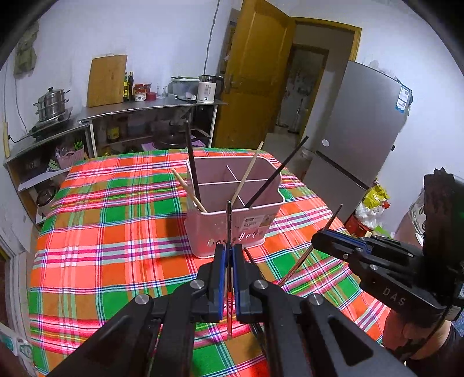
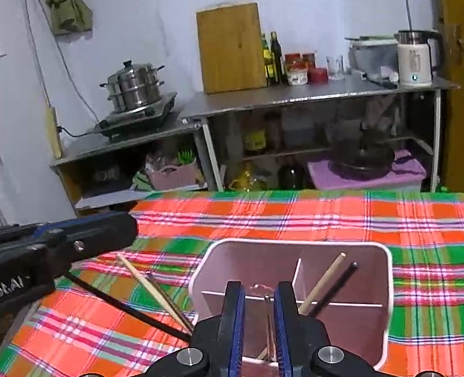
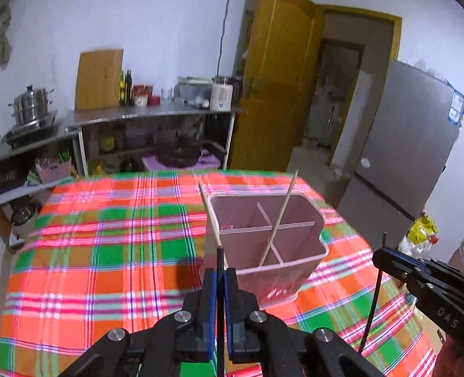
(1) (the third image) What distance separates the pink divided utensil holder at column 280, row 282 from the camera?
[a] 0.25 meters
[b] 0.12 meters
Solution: a
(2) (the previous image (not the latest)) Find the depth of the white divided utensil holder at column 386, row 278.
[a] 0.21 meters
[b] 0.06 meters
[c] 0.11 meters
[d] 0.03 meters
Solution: a
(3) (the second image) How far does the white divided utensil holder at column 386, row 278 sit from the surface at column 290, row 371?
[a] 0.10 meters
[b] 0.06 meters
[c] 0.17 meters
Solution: c
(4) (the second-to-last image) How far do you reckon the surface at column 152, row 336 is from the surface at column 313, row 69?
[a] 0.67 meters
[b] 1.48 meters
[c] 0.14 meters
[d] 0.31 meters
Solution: b
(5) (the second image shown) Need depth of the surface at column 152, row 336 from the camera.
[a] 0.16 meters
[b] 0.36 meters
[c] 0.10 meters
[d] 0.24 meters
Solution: b
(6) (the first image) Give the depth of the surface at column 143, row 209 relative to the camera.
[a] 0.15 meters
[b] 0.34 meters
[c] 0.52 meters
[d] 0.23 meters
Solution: b
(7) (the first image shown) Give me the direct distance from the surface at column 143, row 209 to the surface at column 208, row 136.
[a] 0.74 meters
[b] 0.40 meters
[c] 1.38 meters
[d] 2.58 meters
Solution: c
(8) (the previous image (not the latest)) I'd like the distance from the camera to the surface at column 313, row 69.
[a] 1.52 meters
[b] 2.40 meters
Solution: a
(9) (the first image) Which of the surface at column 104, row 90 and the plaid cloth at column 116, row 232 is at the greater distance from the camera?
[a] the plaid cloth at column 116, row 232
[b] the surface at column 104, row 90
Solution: b
